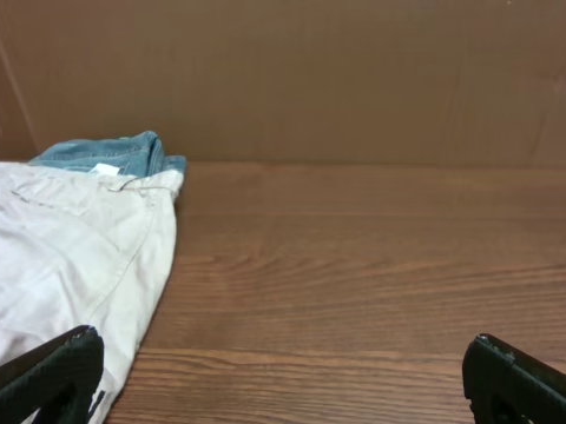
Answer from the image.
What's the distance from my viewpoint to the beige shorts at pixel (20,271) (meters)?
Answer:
approximately 0.334 m
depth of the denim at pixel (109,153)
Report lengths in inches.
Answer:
approximately 21.7 in
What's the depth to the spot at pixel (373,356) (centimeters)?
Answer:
approximately 30.0 cm
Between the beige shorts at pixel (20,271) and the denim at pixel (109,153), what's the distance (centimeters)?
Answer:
approximately 25.8 cm
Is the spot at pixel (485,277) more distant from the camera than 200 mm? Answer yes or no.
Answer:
yes
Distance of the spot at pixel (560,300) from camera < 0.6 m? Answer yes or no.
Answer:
yes
